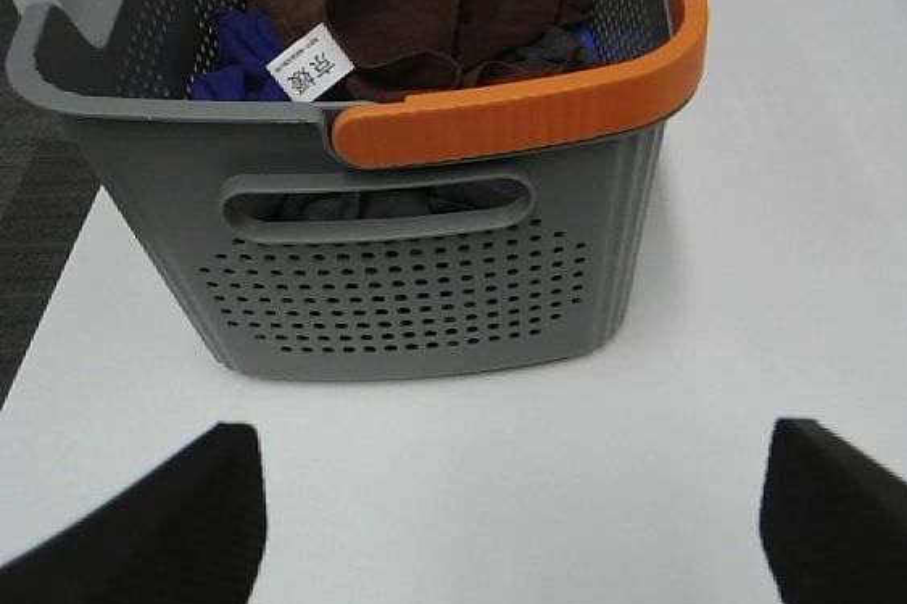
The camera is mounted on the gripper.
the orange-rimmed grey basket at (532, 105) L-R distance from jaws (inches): right by 0.4
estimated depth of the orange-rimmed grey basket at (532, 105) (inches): 10.7
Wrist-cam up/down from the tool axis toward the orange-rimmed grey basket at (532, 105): up
